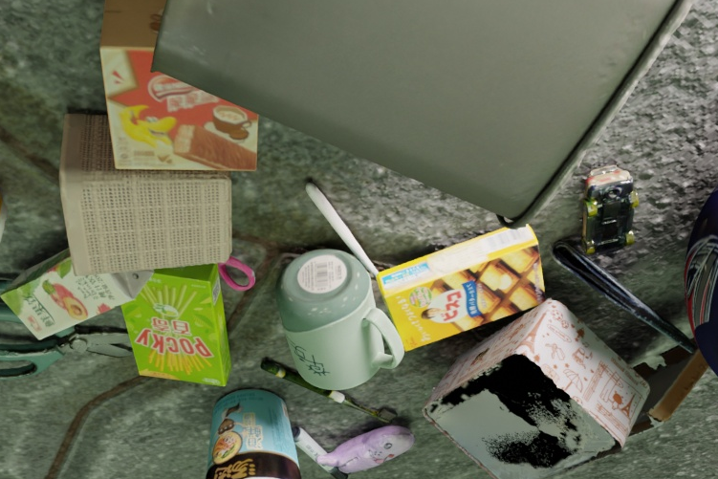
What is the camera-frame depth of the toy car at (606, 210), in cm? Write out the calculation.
Opposite edges: (612, 165), (609, 252)
Real span across the line of sight ≈ 7.2 cm
Span in pixels = √((612 − 609)² + (252 − 165)²) = 87 px
Focal length ≈ 880 px
Depth = focal length × real span ÷ span in pixels = 880 × 7.2 ÷ 87 = 72.8 cm
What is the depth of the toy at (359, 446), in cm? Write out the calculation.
Opposite edges: (325, 467), (410, 430)
Real span across the line of sight ≈ 10.5 cm
Span in pixels = √((410 − 325)² + (467 − 430)²) = 93 px
Depth = focal length × real span ÷ span in pixels = 880 × 10.5 ÷ 93 = 99.4 cm
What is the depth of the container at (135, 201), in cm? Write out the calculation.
Opposite edges: (60, 194), (232, 194)
Real span across the line of sight ≈ 12.2 cm
Span in pixels = 232 − 60 = 172 px
Depth = focal length × real span ÷ span in pixels = 880 × 12.2 ÷ 172 = 62.4 cm
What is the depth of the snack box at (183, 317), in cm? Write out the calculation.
Opposite edges: (182, 267), (182, 381)
Real span across the line of sight ≈ 10.1 cm
Span in pixels = 381 − 267 = 114 px
Depth = focal length × real span ÷ span in pixels = 880 × 10.1 ÷ 114 = 78.0 cm
